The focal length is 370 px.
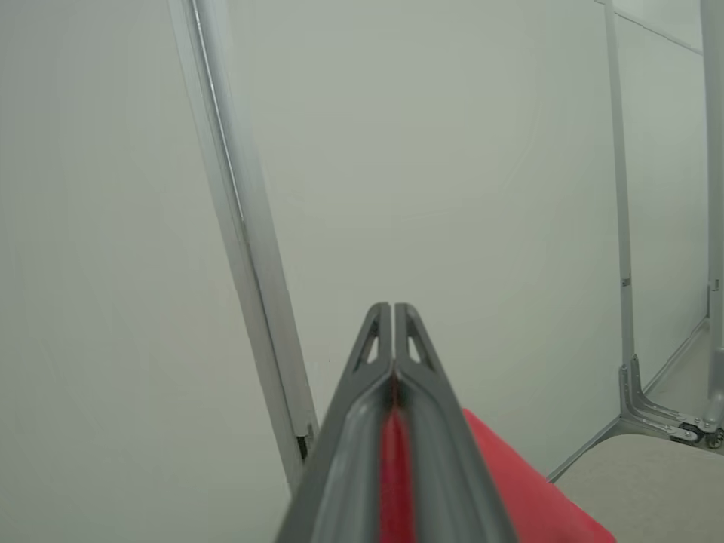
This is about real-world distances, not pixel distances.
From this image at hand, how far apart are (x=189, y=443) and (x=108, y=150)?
14.46 inches

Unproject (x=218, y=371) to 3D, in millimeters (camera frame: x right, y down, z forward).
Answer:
(-191, 134, 507)

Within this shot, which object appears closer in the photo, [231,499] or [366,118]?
[231,499]

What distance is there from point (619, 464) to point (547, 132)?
2.324ft

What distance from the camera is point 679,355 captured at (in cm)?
127.9

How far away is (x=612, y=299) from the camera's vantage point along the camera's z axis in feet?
3.228

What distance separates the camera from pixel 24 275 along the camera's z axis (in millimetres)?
408

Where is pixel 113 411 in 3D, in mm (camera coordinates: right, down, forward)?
(-290, 164, 446)

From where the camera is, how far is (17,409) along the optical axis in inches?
15.83

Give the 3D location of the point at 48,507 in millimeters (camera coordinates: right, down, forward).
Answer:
(-347, 262, 411)

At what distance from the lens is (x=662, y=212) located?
1.152 metres

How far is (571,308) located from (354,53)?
756mm

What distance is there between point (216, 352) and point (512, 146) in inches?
27.34

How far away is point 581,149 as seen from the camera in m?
0.904

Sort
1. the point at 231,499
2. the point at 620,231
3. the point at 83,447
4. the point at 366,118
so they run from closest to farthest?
1. the point at 83,447
2. the point at 231,499
3. the point at 366,118
4. the point at 620,231

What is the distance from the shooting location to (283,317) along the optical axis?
0.543 m

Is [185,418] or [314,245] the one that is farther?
[314,245]

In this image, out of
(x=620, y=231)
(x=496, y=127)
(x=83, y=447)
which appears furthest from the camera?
(x=620, y=231)

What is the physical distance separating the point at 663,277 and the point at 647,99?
597mm

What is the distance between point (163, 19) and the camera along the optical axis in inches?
18.41

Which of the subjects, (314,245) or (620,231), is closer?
(314,245)

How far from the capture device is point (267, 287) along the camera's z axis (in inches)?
21.09

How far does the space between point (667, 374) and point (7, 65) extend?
179.6 centimetres
